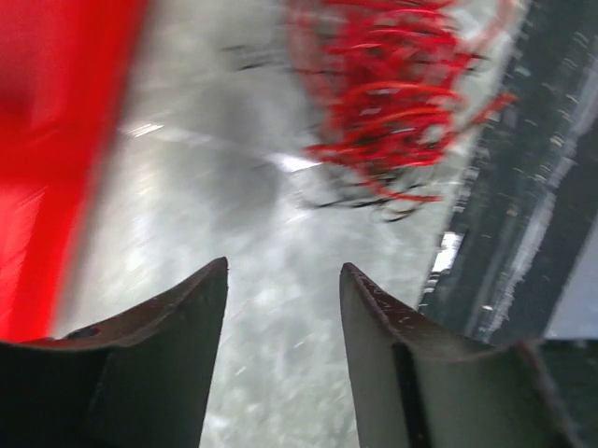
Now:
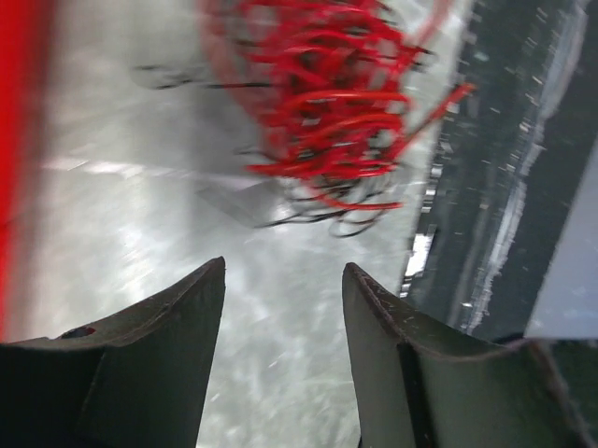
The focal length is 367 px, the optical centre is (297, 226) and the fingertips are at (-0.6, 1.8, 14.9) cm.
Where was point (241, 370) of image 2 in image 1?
[268, 346]
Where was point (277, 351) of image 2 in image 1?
[305, 331]
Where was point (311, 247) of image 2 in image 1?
[350, 233]
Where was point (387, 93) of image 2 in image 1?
[443, 89]
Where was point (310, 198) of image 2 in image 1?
[357, 184]
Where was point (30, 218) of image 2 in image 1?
[98, 178]
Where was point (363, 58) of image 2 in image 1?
[423, 58]
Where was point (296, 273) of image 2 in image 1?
[332, 257]
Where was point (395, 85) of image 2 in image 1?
[448, 86]
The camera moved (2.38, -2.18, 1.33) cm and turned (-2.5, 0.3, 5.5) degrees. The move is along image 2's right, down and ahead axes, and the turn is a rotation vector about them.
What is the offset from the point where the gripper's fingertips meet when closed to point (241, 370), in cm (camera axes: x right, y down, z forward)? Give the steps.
Match in image 1: (268, 346)
Lens distortion: small
Corrected for the turn = (268, 346) rotated by (2.5, -0.3, -5.5) degrees = (277, 331)
Parallax in y = 331 − 370 = -39 px
Pixels from centre = 331 − 226 = 105 px
Depth = (focal length × move down − pixels from centre × move ahead) ÷ parallax = (367 × (-2.18) − 105 × 1.33) ÷ (-39) = (-800.06 − 139.65) ÷ (-39) = -939.71 ÷ (-39) = 24.1 cm
Right of the camera = (x − centre x) × depth ÷ focal length = (241 − 297) × 24.1 ÷ 367 = -3.7 cm
Down from the camera = (y − centre y) × depth ÷ focal length = (370 − 226) × 24.1 ÷ 367 = 9.5 cm
From the fingertips = (right, down, depth) − fingertips = (-3.7, 9.5, 24.1) − (-0.6, 1.8, 14.9) = (-3.1, 7.7, 9.2) cm
If I closed now, would that point be between the fingertips? no
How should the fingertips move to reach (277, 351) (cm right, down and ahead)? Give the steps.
Match in image 1: (305, 331)
Lens distortion: small
Corrected for the turn = (305, 331) rotated by (2.5, -0.3, -5.5) degrees = (312, 313)
Parallax in y = 313 − 351 = -38 px
Pixels from centre = 313 − 226 = 87 px
Depth = (focal length × move down − pixels from centre × move ahead) ÷ parallax = (367 × (-2.18) − 87 × 1.33) ÷ (-38) = (-800.06 − 115.71) ÷ (-38) = -915.77 ÷ (-38) = 24.1 cm
Right of the camera = (x − centre x) × depth ÷ focal length = (277 − 297) × 24.1 ÷ 367 = -1.3 cm
Down from the camera = (y − centre y) × depth ÷ focal length = (351 − 226) × 24.1 ÷ 367 = 8.2 cm
From the fingertips = (right, down, depth) − fingertips = (-1.3, 8.2, 24.1) − (-0.6, 1.8, 14.9) = (-0.7, 6.4, 9.2) cm
If I closed now, would that point be between the fingertips? no
